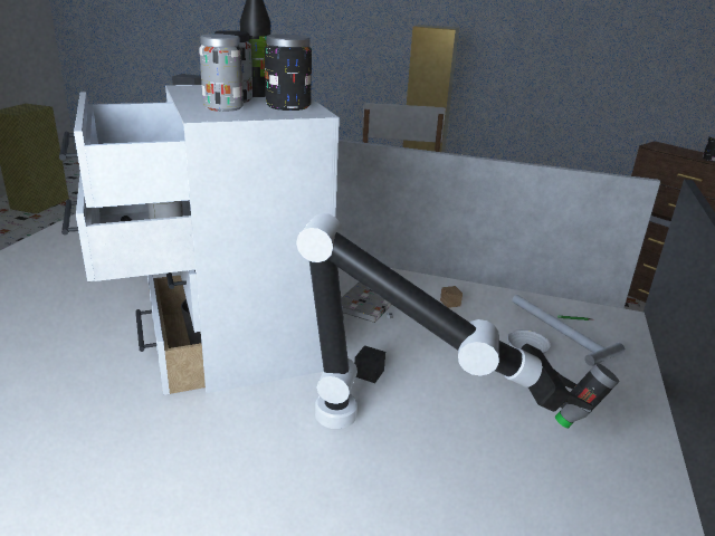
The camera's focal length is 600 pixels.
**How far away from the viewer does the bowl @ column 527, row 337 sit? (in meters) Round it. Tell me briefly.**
About 1.5 m.

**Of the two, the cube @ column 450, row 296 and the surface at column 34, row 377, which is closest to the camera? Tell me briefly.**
The surface at column 34, row 377 is closest.

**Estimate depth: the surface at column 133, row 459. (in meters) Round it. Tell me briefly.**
1.1 m, roughly.

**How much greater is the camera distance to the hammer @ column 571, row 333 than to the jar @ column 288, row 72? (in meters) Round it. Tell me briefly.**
About 0.4 m further away.

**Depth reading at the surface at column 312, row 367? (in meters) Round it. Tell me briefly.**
About 1.3 m from the camera.

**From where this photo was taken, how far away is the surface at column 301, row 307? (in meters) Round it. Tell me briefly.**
Looks like 1.2 m.

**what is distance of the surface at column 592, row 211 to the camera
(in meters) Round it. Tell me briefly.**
About 1.9 m.

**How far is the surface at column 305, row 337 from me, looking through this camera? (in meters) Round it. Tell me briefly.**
1.3 m, roughly.

